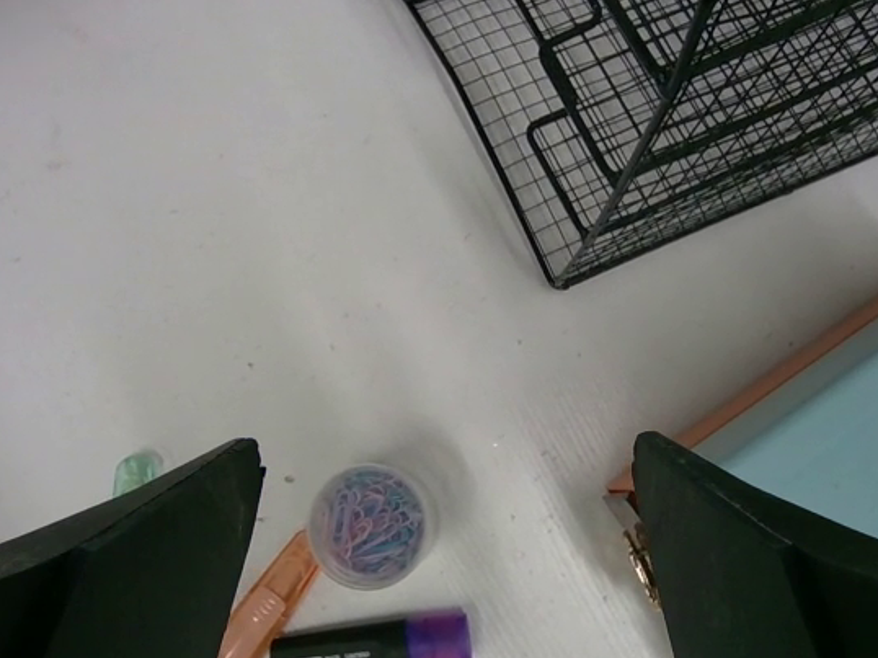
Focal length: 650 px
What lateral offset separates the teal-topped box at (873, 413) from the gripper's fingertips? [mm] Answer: Right 142 millimetres.
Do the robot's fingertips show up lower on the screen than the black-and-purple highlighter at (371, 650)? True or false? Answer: False.
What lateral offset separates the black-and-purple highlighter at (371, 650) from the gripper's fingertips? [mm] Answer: Left 45 millimetres.
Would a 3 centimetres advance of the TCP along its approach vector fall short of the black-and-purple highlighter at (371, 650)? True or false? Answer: False.
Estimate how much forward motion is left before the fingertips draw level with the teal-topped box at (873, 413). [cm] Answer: ~4.4 centimetres.
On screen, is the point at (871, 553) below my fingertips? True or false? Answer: True.
